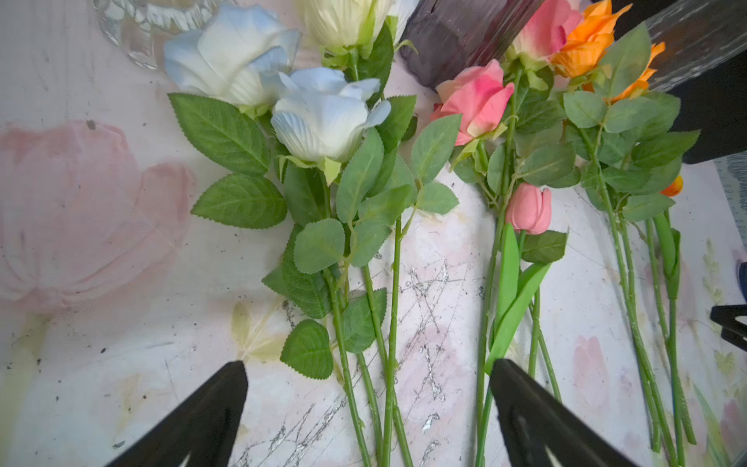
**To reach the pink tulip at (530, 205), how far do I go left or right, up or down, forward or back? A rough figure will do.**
The pink tulip at (530, 205) is 142 millimeters to the right, 1 millimeter up and 151 millimeters forward.

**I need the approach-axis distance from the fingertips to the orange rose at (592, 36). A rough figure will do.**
About 242 millimeters.

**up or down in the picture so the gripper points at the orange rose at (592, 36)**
That's a move up.

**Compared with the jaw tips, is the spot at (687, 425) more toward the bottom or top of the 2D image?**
The spot at (687, 425) is closer to the bottom edge than the jaw tips.

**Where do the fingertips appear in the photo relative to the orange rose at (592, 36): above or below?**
The fingertips appear below the orange rose at (592, 36) in the photo.

